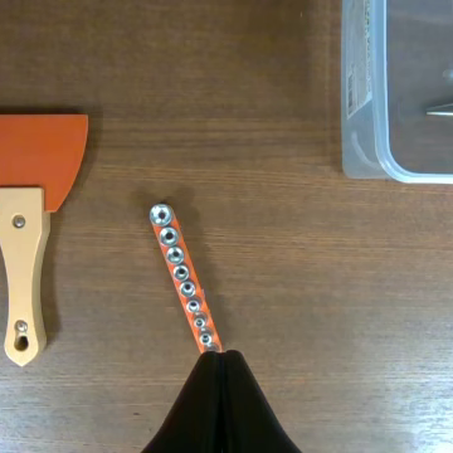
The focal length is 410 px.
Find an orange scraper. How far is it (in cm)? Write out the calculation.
Location: (18, 150)
Edges: (19, 115), (19, 364)
Size in pixels = 364 - 115 = 249 px
Physical size ≈ 18.0 cm
Depth = focal length · physical size / size in pixels = 410 · 18.0 / 249 = 29.6 cm
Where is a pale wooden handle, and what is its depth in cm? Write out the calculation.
Location: (20, 215)
Edges: (22, 188), (22, 365)
Size in pixels = 365 - 188 = 177 px
Physical size ≈ 12.8 cm
Depth = focal length · physical size / size in pixels = 410 · 12.8 / 177 = 29.6 cm
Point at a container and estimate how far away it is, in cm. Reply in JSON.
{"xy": [434, 52], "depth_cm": 31.5}
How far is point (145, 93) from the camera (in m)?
0.31
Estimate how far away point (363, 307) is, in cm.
31.7
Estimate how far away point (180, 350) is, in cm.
31.3
